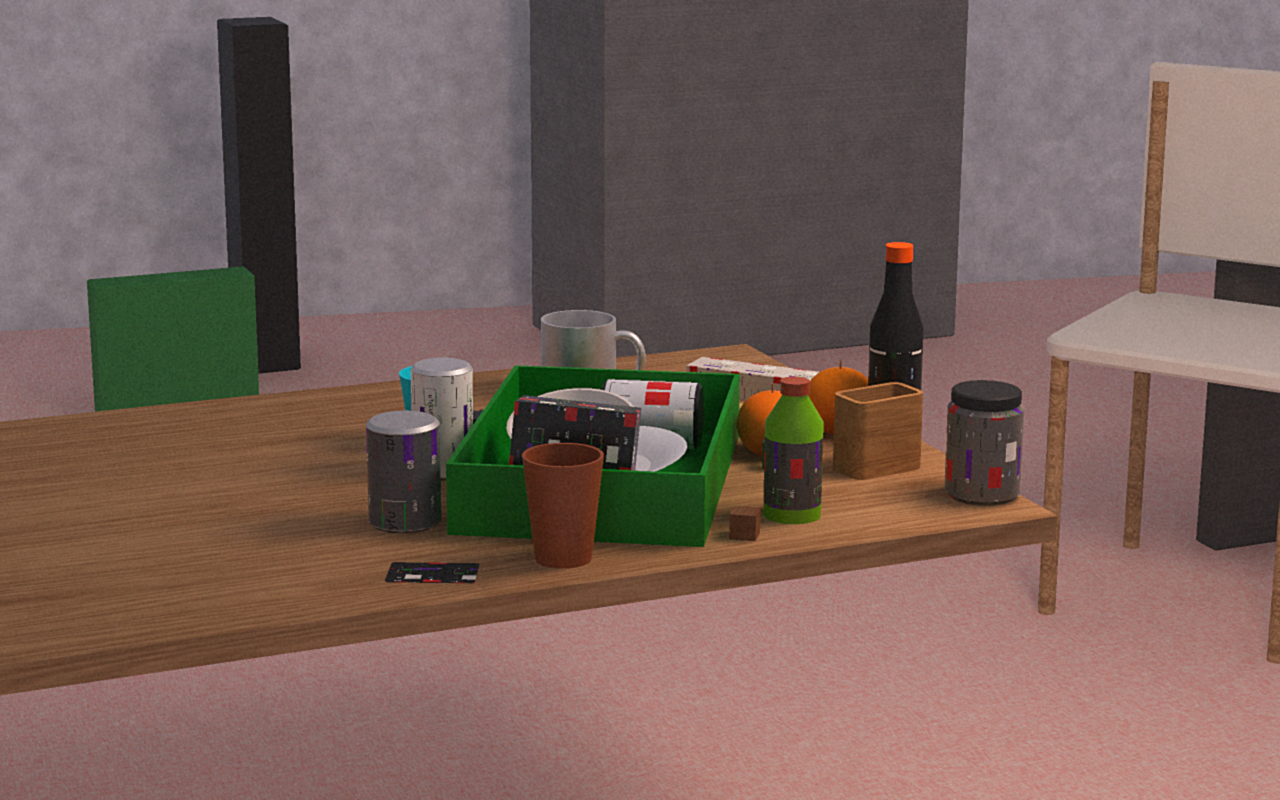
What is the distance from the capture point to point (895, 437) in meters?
2.56

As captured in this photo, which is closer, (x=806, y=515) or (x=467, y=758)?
(x=806, y=515)

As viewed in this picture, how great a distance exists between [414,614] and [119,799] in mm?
1142

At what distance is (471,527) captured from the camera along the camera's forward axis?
7.786 ft

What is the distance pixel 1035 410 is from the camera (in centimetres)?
497.8

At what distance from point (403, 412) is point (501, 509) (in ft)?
0.48

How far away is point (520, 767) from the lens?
327.0 centimetres

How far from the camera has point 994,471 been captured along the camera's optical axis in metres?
2.46

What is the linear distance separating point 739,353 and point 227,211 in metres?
2.43

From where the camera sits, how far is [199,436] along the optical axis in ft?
8.87

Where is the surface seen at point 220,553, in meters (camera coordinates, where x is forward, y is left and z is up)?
(2.323, 0.413, -0.151)

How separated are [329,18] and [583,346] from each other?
9.713 ft

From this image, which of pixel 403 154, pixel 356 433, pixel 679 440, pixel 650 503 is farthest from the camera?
pixel 403 154

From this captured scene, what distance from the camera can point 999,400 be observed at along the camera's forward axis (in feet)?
8.01

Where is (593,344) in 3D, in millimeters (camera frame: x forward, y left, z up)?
(2800, 55, 66)

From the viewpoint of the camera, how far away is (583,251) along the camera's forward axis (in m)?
5.29

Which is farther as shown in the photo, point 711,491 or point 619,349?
point 619,349
